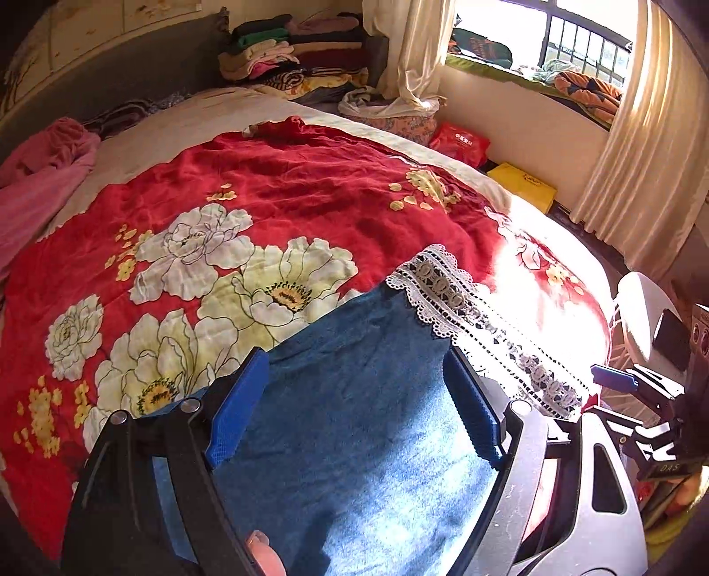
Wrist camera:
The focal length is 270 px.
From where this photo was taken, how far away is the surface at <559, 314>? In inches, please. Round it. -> About 9 inches.
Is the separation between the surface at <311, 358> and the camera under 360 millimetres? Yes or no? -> Yes.
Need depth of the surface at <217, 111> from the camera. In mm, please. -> 777 millimetres or so.
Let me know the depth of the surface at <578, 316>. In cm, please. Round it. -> The surface at <578, 316> sits about 23 centimetres away.
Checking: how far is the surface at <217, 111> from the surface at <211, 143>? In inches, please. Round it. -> Just about 20 inches.
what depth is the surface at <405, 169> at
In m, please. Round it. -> Close to 0.38 metres.
